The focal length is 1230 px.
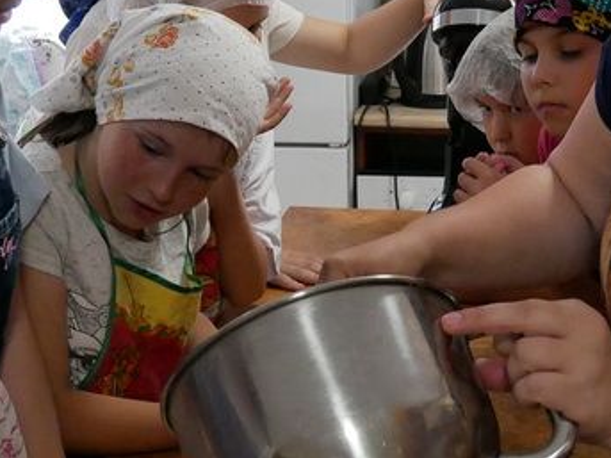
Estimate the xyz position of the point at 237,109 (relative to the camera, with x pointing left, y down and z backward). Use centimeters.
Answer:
(8, -14, -139)

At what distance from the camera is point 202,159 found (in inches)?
54.5

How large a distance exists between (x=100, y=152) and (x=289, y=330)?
29.1 inches

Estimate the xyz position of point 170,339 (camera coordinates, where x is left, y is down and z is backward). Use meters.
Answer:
(0.16, 0.13, -1.50)

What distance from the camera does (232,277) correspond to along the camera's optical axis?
1723 mm

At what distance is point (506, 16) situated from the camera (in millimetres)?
2034

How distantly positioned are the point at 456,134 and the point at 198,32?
1.37 meters

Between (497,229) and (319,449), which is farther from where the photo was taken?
(497,229)

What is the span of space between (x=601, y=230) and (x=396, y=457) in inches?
33.2

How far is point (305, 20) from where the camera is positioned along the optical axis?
104 inches

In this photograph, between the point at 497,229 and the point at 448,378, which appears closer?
the point at 448,378

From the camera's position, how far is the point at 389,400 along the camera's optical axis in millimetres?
730

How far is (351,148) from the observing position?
3.64m

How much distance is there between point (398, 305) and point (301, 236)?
1320 mm

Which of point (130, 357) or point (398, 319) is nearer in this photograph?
point (398, 319)

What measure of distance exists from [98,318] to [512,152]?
34.7 inches

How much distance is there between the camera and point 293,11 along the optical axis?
8.60 feet

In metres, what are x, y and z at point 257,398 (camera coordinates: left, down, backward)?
(0.03, 0.10, -0.73)

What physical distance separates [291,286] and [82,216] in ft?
1.79

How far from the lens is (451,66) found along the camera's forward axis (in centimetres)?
251

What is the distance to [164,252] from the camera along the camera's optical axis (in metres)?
1.49
